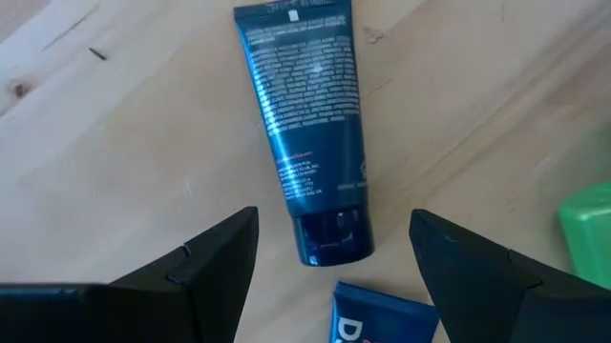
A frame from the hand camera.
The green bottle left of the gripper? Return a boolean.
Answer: false
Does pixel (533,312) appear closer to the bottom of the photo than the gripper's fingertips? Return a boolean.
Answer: true
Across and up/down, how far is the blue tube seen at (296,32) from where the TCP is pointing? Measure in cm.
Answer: left by 1.4, up by 6.6
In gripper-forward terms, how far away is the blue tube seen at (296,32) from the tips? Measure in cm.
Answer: 3.1
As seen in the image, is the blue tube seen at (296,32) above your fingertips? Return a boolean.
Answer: true
